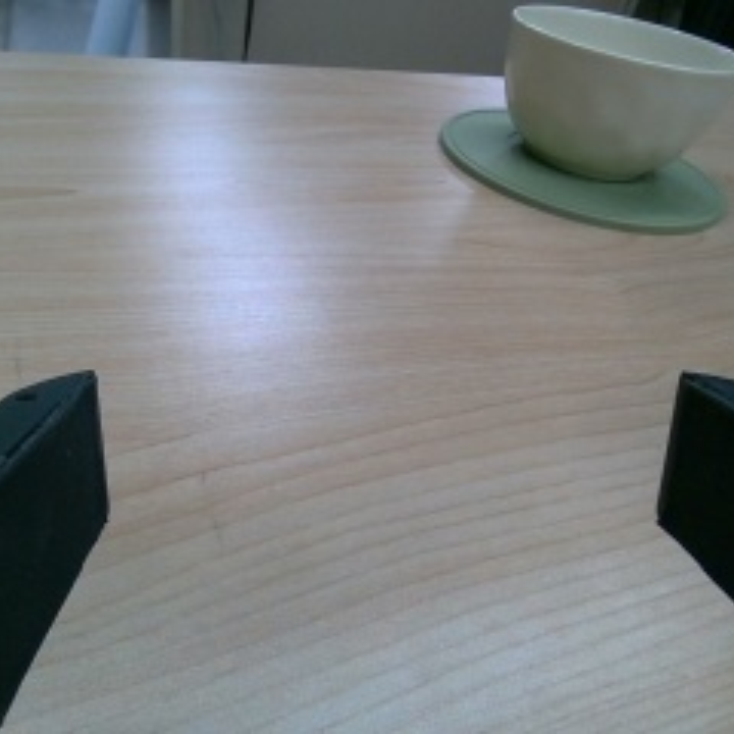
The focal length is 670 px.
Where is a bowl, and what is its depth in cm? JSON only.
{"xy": [619, 84], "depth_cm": 30.2}
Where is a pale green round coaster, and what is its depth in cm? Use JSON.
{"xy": [668, 203], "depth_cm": 34.4}
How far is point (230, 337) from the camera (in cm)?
21.4
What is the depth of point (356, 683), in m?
0.133
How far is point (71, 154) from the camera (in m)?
0.300
